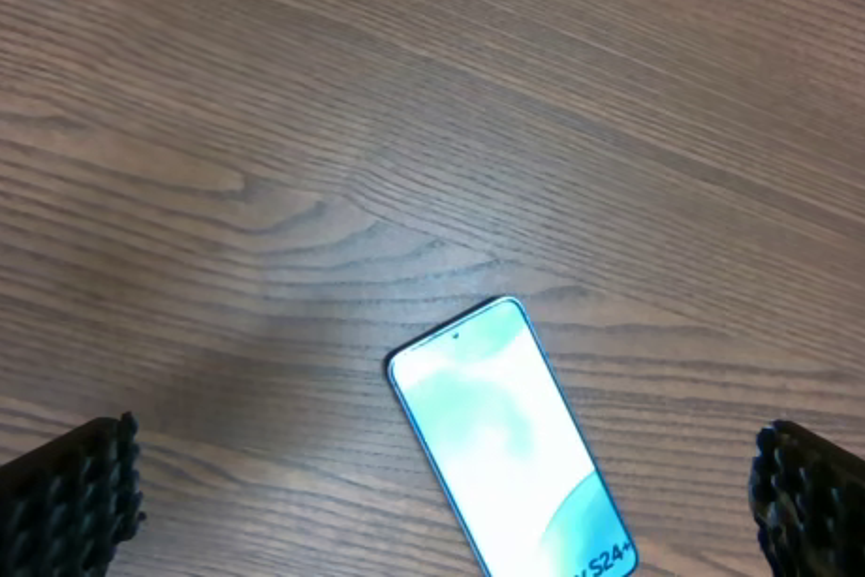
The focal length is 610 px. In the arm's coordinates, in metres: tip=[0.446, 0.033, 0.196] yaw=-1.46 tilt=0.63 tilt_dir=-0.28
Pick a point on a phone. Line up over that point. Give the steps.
Phone: pixel (472, 380)
Going straight down, the gripper lands at: (310, 359)
Error right in the picture: about 0.077 m
Error up in the picture: about -0.010 m
Picture right, in the arm's axes = (cos(yaw), sin(yaw)) = (cos(-1.46), sin(-1.46)) = (0.111, -0.994)
Picture up, in the arm's axes = (-sin(yaw), cos(yaw)) = (0.994, 0.111)
Move = error right * picture right + error up * picture up = 0.077 * (0.111, -0.994) + (-0.010) * (0.994, 0.111) = (-0.001, -0.078) m
Target = tip + move = (0.446, 0.033) + (-0.001, -0.078) = (0.445, -0.045) m
Distance to move = sqrt((-0.001)^2 + (-0.078)^2) = 0.078 m
Lined up to begin with (within 0.02 m)? 0.078 >= 0.02, so no
